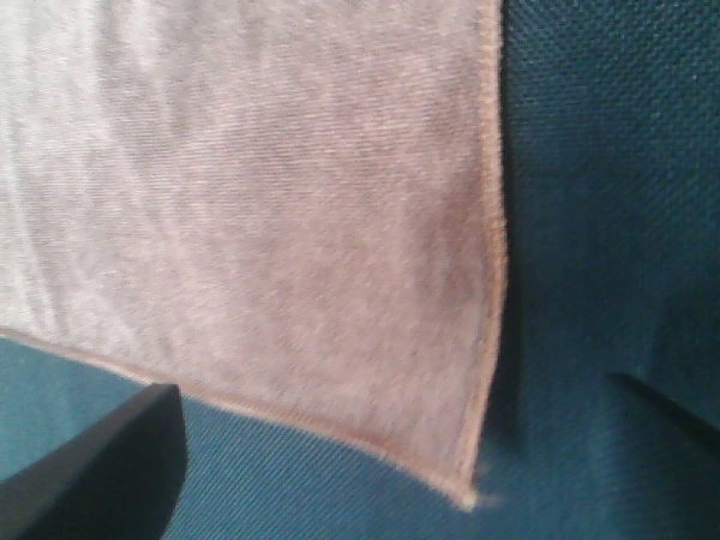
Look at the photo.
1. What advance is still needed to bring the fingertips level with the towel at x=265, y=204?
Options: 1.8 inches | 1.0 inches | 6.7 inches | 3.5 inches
3.5 inches
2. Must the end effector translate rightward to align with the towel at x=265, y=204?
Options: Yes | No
No
